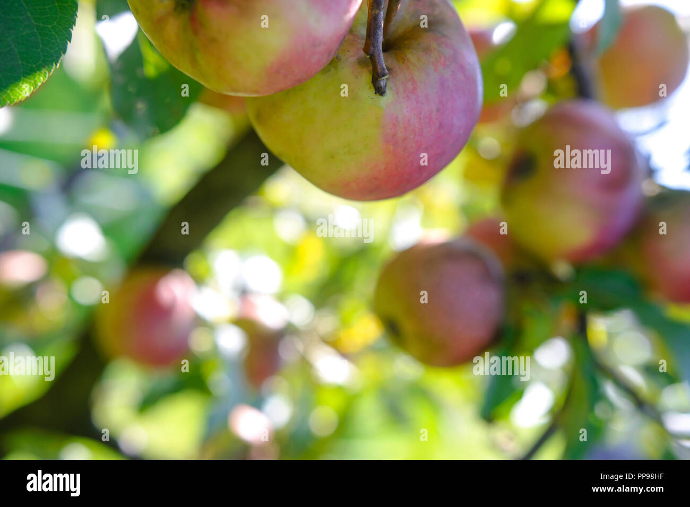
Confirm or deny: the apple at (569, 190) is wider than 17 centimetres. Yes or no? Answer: no
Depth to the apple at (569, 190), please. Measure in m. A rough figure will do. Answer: about 0.40 metres
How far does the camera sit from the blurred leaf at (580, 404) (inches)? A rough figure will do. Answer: about 15 inches
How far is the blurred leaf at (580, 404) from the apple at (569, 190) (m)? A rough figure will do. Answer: about 0.10 metres
